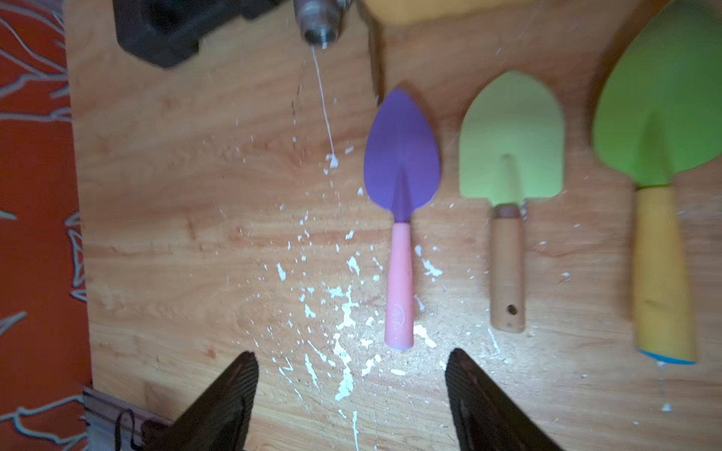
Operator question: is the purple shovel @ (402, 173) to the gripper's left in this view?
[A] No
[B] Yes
[A]

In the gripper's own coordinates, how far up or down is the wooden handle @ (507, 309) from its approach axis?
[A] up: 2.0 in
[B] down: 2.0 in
[B]

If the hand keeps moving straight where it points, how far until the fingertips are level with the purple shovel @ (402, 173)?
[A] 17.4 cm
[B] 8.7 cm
[A]

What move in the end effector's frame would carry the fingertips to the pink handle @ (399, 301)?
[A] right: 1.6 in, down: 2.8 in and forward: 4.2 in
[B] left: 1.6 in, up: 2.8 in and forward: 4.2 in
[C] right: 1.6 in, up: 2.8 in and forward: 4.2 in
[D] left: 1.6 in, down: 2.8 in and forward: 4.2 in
[A]

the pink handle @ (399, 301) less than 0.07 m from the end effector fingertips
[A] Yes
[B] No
[B]

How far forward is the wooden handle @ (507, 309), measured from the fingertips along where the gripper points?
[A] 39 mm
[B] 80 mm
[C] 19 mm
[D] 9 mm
[B]

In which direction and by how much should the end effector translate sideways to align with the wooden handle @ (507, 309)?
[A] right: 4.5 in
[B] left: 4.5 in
[A]

